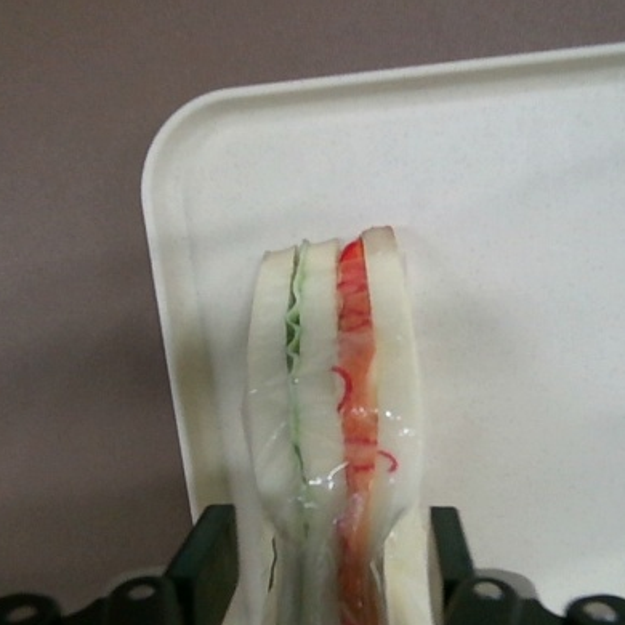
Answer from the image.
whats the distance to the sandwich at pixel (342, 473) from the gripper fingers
1.6 centimetres
